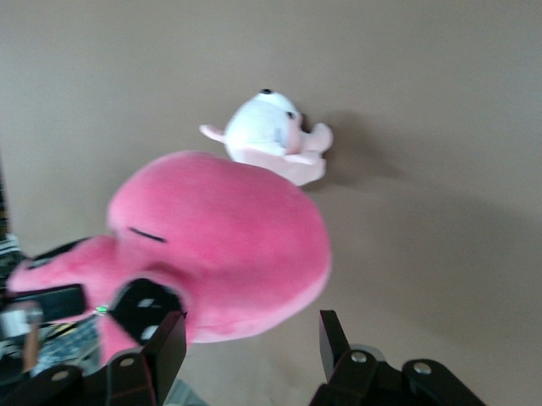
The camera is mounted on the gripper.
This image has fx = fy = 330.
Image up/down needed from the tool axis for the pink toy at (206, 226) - up
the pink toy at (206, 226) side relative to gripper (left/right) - left
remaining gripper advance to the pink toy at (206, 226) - 2.5 cm
